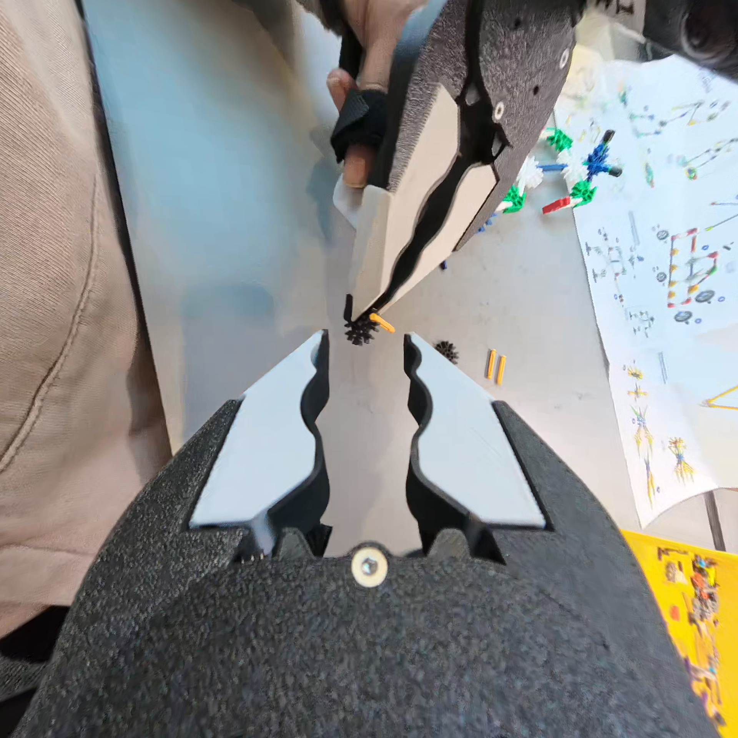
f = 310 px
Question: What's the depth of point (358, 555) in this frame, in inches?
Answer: 2.1

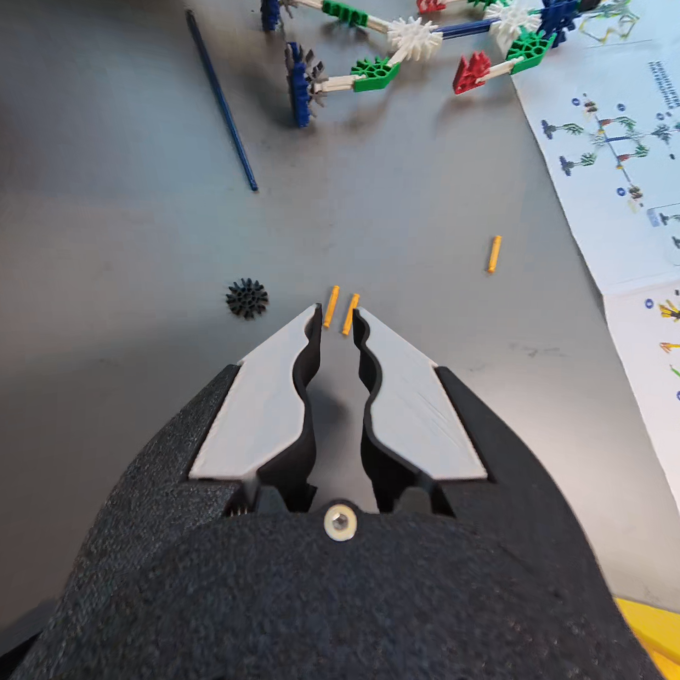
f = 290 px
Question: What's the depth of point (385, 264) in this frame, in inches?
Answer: 7.1

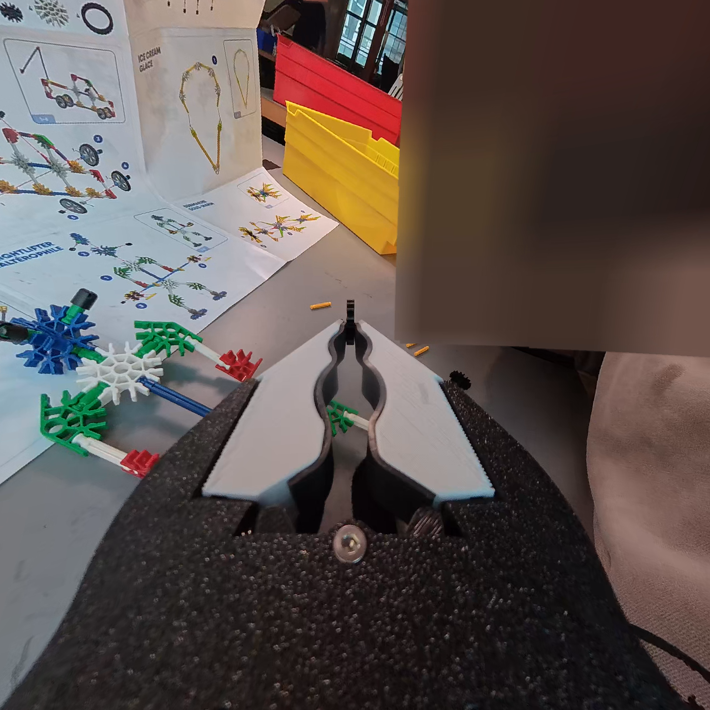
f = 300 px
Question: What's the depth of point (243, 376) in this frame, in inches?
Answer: 7.9

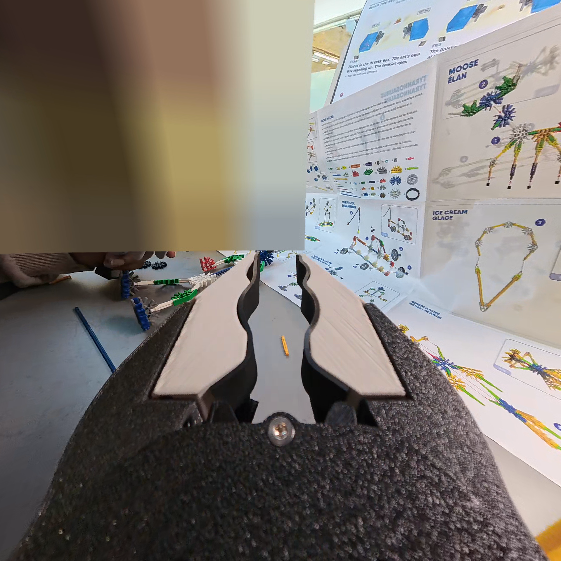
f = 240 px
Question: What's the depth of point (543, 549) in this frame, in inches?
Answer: 4.7

